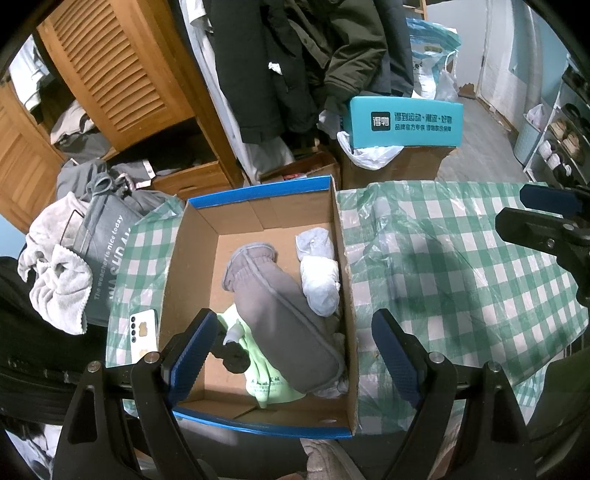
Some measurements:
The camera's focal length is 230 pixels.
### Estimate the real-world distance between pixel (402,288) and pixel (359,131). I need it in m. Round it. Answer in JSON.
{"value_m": 0.39}

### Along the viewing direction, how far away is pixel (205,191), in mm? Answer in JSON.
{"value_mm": 865}

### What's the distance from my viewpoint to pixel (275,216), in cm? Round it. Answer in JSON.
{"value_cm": 36}

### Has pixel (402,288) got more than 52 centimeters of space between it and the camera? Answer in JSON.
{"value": false}

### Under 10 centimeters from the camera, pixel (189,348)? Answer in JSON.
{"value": true}

